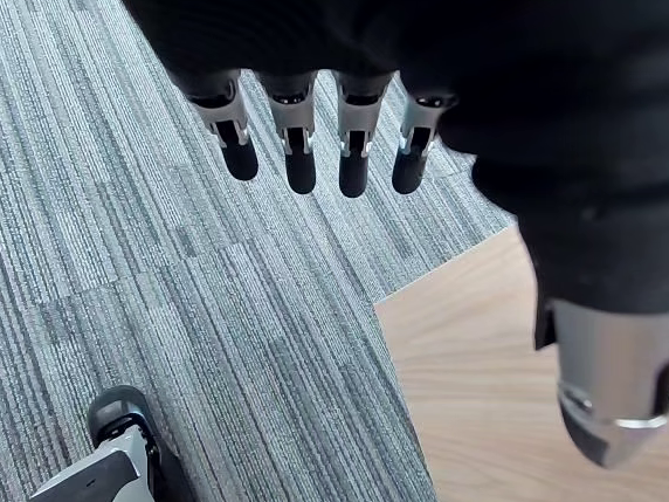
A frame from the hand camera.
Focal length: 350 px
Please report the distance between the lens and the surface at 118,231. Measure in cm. 48.3 centimeters
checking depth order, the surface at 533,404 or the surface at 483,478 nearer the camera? the surface at 533,404
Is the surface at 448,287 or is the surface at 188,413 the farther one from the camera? the surface at 188,413
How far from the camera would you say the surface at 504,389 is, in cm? 31.3 centimeters
